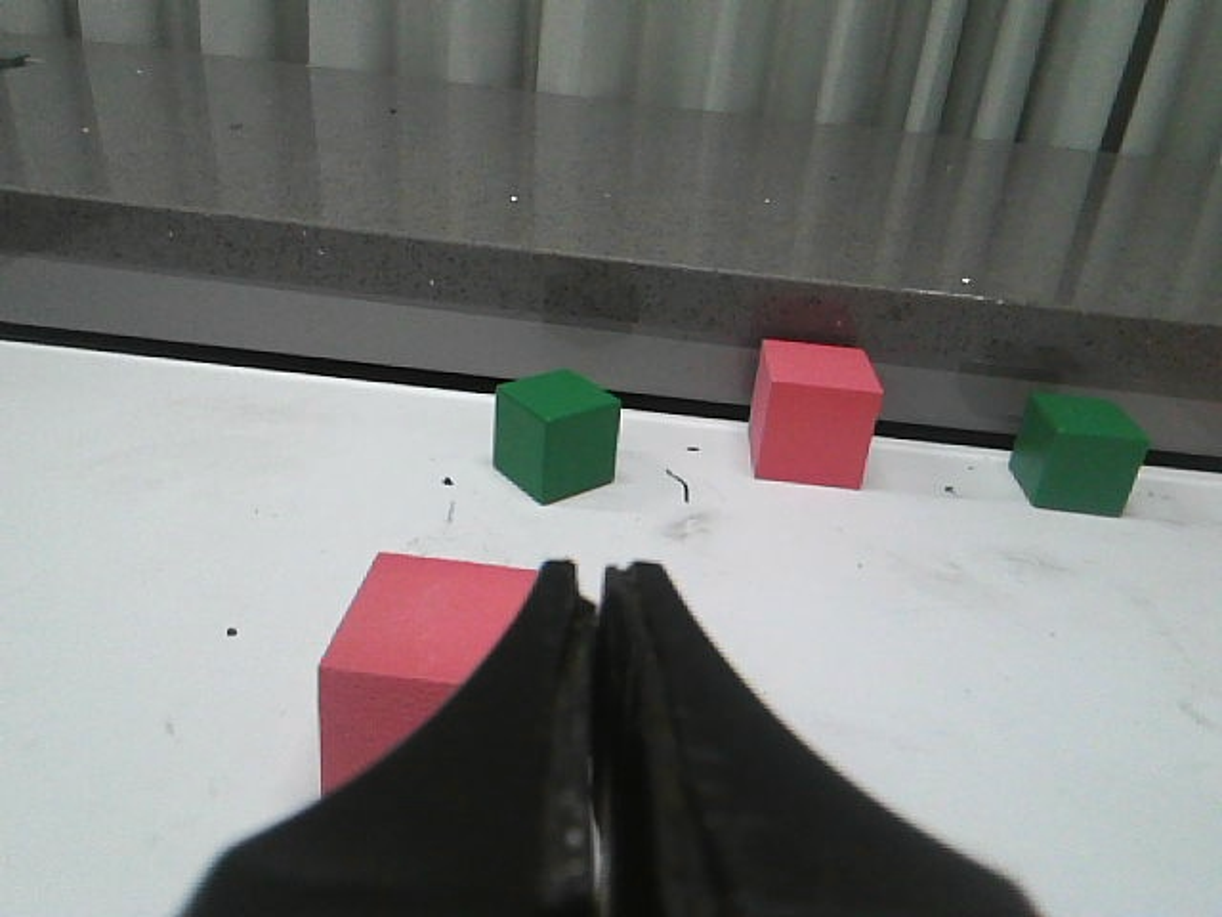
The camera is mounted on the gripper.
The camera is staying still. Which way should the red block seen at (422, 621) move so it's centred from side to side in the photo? Right.
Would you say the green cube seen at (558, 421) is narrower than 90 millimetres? Yep.
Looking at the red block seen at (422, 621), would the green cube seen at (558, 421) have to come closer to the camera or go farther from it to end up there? Closer.
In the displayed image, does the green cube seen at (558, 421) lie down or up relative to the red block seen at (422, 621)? Up.
